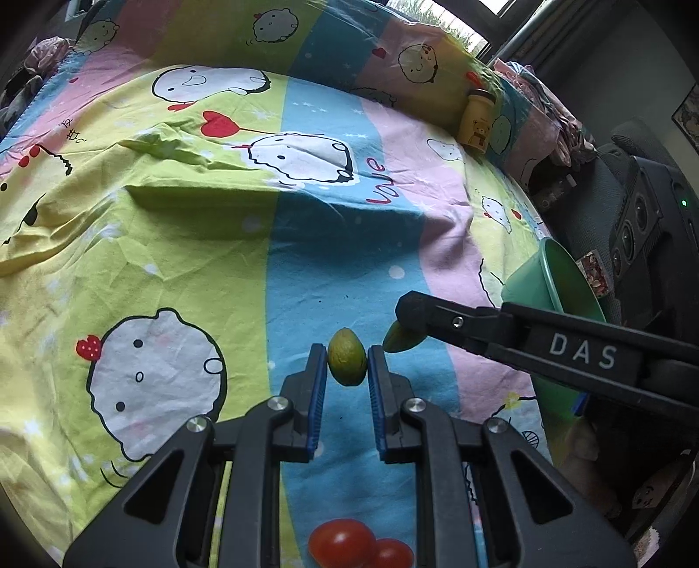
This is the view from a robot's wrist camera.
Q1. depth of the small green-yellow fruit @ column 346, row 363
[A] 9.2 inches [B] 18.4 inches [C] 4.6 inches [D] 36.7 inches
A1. [C] 4.6 inches

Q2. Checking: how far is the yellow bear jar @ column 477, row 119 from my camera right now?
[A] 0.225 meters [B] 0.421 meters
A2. [B] 0.421 meters

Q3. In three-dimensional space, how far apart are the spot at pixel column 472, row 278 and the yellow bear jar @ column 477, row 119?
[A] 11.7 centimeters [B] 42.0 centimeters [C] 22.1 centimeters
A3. [B] 42.0 centimeters

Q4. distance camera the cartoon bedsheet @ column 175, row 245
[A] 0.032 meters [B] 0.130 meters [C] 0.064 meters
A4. [B] 0.130 meters

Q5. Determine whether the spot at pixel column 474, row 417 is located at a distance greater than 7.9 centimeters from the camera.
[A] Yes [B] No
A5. [A] Yes

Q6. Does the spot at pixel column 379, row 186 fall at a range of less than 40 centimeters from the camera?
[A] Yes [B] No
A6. [A] Yes

